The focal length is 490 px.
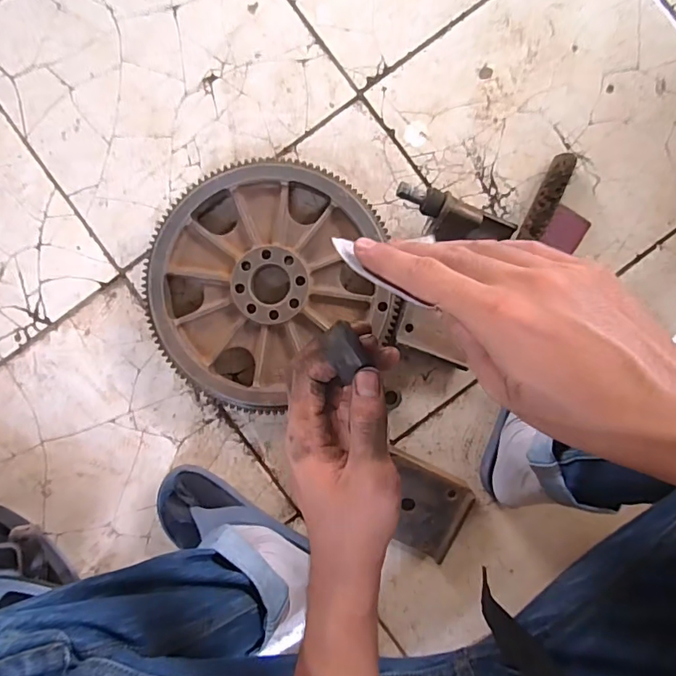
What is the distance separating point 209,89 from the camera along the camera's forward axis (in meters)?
0.678

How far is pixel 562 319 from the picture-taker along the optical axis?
0.644 feet

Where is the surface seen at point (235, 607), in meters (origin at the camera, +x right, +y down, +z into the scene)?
(-0.094, 0.250, 0.448)

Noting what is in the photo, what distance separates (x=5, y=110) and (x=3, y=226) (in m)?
0.158

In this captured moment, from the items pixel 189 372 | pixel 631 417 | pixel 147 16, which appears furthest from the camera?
pixel 147 16

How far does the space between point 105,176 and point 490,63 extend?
21.34 inches

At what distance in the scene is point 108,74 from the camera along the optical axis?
0.682 meters

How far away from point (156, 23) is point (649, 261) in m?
0.735

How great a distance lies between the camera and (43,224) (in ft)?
2.243

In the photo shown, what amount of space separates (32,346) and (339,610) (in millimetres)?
606

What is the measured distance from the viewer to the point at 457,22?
667 mm

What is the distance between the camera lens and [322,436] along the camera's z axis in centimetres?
26.5

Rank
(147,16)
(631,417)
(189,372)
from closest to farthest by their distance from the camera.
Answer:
(631,417) → (189,372) → (147,16)

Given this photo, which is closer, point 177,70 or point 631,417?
point 631,417

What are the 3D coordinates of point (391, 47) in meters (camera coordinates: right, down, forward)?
(0.073, -0.388, 0.669)

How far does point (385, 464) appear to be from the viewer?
0.821 feet

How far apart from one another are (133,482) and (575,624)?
55.0 cm

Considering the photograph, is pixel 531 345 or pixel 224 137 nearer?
pixel 531 345

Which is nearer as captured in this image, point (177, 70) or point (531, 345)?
point (531, 345)

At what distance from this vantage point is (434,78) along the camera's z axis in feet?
2.191

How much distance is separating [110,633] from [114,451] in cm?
37.3

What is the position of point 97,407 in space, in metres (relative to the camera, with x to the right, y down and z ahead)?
(-0.327, 0.095, 0.671)

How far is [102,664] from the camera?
11.23 inches
